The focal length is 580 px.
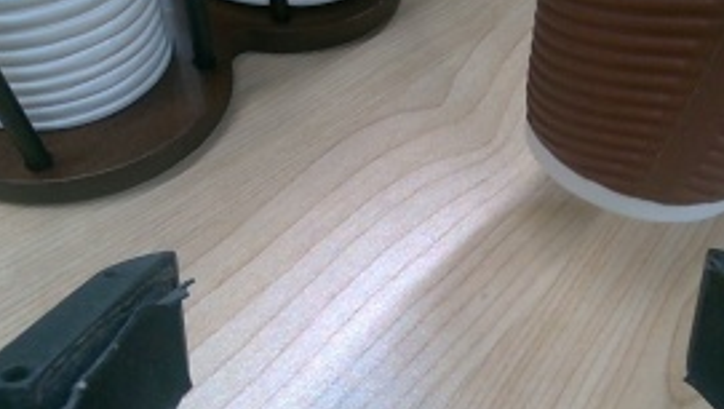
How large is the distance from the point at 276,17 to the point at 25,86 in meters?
0.091

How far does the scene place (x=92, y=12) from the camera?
16.5 centimetres

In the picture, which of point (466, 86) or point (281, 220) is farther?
point (466, 86)

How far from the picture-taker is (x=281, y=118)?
209mm

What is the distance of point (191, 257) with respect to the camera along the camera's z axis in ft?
0.562

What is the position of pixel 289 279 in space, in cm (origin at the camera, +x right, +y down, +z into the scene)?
(-2.1, 2.2, 16.9)

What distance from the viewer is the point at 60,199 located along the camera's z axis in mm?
176

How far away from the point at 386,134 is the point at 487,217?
4.8 cm

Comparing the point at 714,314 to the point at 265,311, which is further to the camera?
the point at 265,311

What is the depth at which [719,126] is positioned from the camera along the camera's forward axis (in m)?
0.112

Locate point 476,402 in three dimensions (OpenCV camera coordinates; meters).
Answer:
(0.030, 0.052, 0.150)

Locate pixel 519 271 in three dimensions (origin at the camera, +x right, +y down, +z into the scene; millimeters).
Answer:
(48, 21, 176)

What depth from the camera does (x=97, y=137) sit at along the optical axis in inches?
7.16

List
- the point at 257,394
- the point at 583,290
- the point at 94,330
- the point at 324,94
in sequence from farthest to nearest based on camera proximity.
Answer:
1. the point at 324,94
2. the point at 583,290
3. the point at 257,394
4. the point at 94,330

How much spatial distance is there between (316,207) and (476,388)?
7.5 cm

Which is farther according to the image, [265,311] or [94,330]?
[265,311]

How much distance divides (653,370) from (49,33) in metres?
0.190

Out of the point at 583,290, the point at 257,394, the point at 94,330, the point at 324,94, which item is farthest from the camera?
the point at 324,94

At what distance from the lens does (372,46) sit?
237 millimetres

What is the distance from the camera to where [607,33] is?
0.362ft

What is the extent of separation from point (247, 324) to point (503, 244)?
3.24 inches

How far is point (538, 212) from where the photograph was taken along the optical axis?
0.191 metres

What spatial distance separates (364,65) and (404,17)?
0.122 ft
